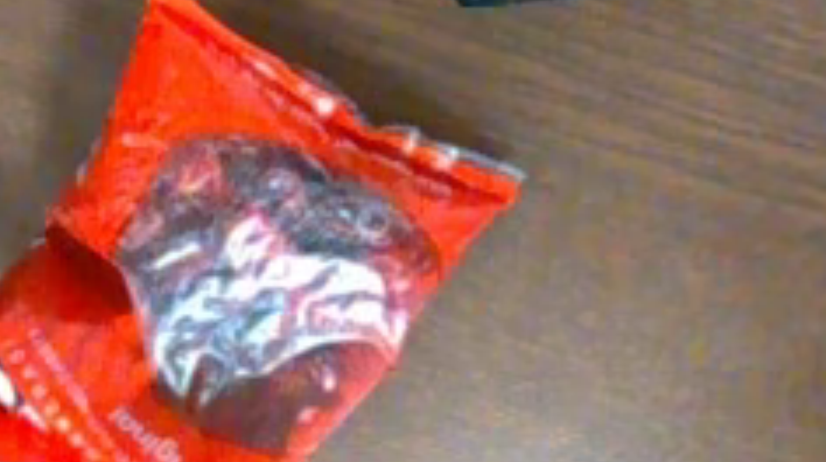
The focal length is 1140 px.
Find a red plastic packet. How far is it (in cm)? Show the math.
Pixel: (180, 337)
Opposite edges: (56, 209), (349, 408)
Span in pixels = sqrt((349 - 56)^2 + (408 - 209)^2) = 354 px
Real span: about 9.1 cm
Depth = focal length * real span / span in pixels = 1140 * 9.1 / 354 = 29.3 cm
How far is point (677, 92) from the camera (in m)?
0.308
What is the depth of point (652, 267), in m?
0.312
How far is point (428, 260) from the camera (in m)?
0.290
